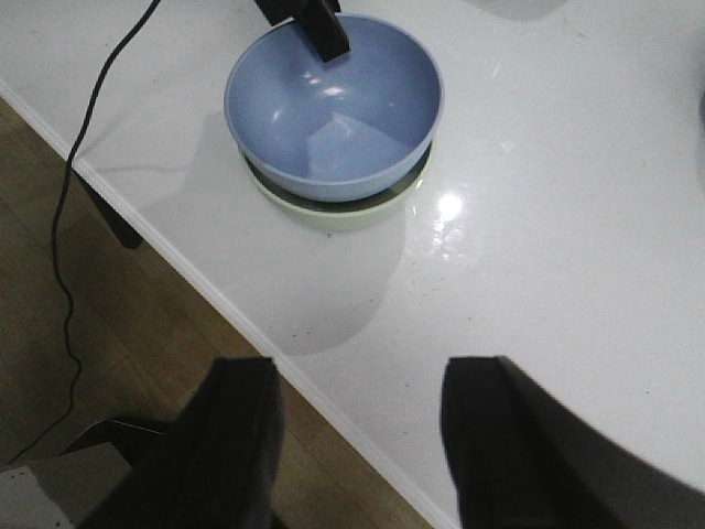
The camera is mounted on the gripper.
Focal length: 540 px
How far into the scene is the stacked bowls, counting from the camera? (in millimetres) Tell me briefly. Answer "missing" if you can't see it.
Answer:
The estimated depth of the stacked bowls from the camera is 409 millimeters.
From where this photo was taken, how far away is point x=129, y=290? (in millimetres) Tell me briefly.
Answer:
Point x=129, y=290 is at a depth of 1193 millimeters.
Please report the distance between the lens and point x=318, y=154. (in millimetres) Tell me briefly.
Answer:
Measured from the camera, point x=318, y=154 is 401 millimeters away.
